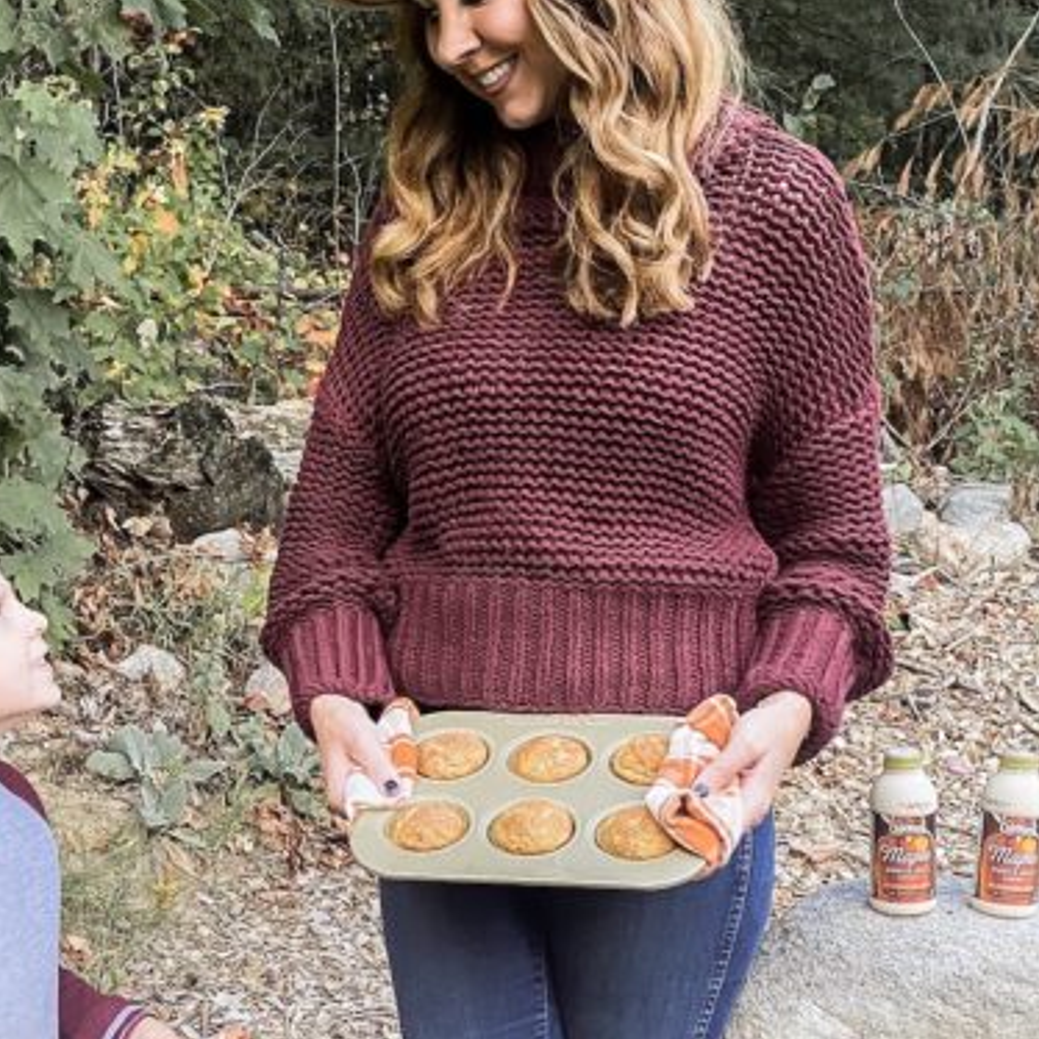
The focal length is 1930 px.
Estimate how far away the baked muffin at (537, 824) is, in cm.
172.9
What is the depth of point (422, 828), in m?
1.76
